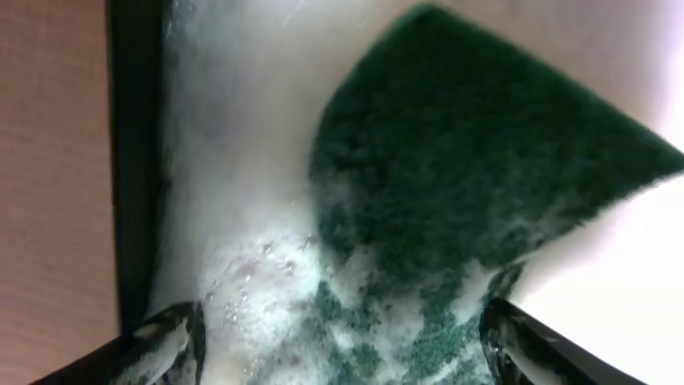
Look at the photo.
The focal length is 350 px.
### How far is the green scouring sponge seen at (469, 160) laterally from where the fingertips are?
right: 0.032 meters

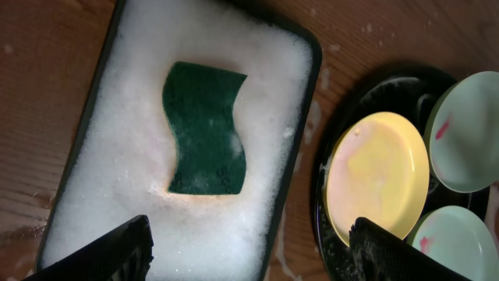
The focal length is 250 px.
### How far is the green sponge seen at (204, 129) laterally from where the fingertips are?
left: 0.041 meters

